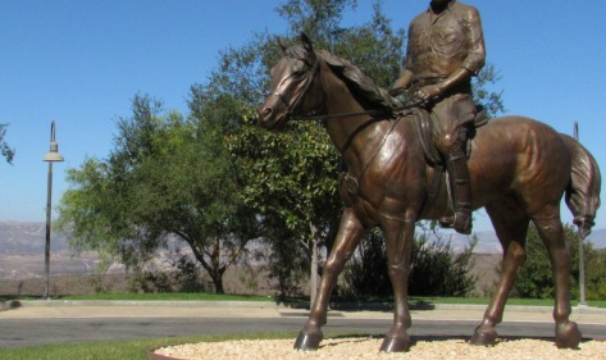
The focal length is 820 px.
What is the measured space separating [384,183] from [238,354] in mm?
2479

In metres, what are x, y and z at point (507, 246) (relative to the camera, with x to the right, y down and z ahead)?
(2.50, 0.81, 10.39)

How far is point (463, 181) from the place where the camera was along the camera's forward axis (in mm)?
9100

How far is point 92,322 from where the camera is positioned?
1997cm

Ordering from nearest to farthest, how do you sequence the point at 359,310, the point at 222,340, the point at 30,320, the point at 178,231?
the point at 222,340 < the point at 30,320 < the point at 359,310 < the point at 178,231

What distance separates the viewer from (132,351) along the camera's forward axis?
31.3 feet

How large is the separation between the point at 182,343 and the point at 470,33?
512 cm

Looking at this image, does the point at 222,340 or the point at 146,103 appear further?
the point at 146,103

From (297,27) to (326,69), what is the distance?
21965mm

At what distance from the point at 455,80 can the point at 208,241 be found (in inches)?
973

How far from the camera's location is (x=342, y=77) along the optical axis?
29.4ft

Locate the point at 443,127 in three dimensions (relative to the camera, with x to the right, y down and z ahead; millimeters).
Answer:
(1525, -574, 9092)

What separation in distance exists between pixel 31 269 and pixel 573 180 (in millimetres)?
74149

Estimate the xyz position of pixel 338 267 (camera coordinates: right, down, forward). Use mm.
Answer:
(387, 952, 9116)

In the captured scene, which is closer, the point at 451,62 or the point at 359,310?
the point at 451,62

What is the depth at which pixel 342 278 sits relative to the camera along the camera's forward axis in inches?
1315

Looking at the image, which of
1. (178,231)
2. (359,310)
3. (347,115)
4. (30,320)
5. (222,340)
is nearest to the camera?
(347,115)

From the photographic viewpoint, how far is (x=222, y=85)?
102 ft

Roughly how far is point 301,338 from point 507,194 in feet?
9.61

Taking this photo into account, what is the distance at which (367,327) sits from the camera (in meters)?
19.1

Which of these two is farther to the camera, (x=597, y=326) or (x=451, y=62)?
(x=597, y=326)

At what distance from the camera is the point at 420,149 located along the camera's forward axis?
29.7ft

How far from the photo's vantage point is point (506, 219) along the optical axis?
33.6 ft
